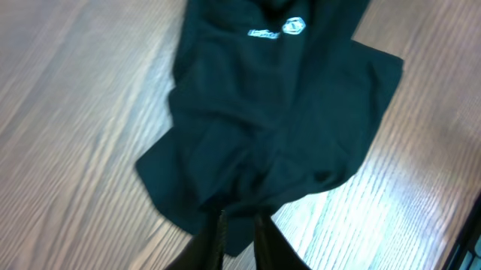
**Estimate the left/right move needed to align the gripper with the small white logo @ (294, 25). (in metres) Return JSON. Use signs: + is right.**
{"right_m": 0.070}

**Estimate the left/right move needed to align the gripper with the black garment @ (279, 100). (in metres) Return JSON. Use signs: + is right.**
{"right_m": 0.050}

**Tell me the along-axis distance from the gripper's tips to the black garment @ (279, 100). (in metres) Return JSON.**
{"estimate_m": 0.232}

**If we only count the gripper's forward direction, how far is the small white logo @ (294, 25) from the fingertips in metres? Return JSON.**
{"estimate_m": 0.279}

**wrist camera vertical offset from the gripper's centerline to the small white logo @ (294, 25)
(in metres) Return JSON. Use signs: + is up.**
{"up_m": 0.062}

